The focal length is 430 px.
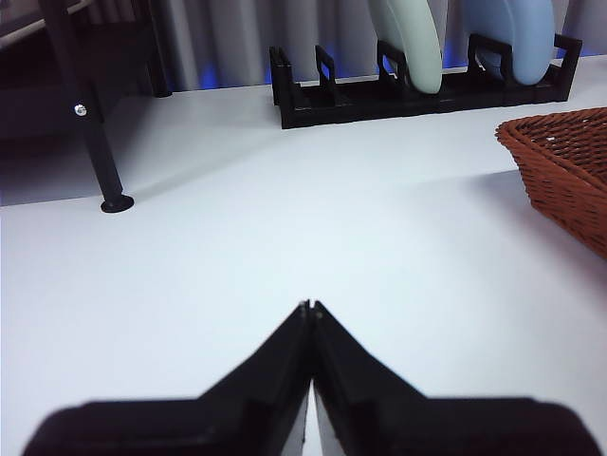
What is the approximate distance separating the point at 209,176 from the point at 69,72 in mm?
162

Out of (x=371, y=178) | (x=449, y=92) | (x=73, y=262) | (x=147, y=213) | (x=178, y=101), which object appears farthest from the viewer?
(x=178, y=101)

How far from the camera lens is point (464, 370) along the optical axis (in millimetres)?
241

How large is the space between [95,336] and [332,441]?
230 millimetres

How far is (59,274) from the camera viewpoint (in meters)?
0.327

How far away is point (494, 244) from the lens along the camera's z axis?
0.336m

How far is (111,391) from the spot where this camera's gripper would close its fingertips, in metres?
0.165

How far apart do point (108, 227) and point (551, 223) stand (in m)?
0.375

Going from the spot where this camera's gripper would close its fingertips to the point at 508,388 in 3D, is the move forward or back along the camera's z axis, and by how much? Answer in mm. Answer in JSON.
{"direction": "forward", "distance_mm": 98}

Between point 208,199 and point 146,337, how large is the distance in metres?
0.171

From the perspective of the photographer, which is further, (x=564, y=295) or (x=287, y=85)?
(x=287, y=85)

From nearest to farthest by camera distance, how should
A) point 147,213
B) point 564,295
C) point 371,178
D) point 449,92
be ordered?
point 564,295, point 147,213, point 371,178, point 449,92

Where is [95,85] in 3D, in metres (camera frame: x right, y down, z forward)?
(-0.180, -0.120, 0.362)

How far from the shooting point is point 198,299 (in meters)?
0.296

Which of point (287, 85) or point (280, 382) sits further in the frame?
point (287, 85)

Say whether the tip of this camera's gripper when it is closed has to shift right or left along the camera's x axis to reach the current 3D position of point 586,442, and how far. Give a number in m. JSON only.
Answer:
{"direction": "right", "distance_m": 0.034}

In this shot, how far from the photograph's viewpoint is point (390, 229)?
0.360 metres

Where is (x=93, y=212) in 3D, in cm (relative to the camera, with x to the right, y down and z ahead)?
(-20.1, -1.5, 40.0)

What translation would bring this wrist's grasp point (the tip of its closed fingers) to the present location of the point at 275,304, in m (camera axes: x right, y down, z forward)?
(-0.024, 0.024, 0.157)

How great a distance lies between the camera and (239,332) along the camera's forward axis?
27.0cm

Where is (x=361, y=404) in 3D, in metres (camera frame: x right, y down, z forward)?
(0.008, 0.026, 0.064)

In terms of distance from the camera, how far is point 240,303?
29.2 cm

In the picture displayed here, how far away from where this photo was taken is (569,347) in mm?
252

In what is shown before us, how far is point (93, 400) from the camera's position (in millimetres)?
234

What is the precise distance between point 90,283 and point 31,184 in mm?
208

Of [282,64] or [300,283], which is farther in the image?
[282,64]

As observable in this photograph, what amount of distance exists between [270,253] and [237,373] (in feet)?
0.825
